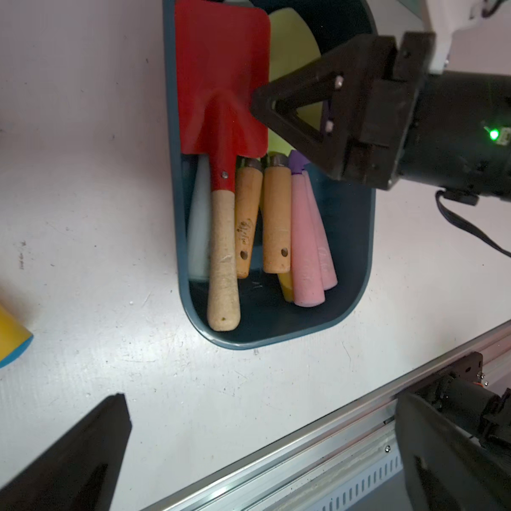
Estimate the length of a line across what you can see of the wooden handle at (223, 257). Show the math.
Actual size ≈ 8.9 cm
Endpoints: (223, 190), (223, 331)
Size in pixels = 331 - 190 = 141 px
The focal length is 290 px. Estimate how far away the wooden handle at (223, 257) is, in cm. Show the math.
Distance from the camera = focal length × actual size / size in pixels = 290 × 8.9 / 141 = 18.3 cm
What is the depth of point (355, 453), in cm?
36.5
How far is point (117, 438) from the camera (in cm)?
9.0
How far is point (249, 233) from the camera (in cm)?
21.5
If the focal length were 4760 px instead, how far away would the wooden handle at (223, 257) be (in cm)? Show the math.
Distance from the camera = focal length × actual size / size in pixels = 4760 × 8.9 / 141 = 300.5 cm
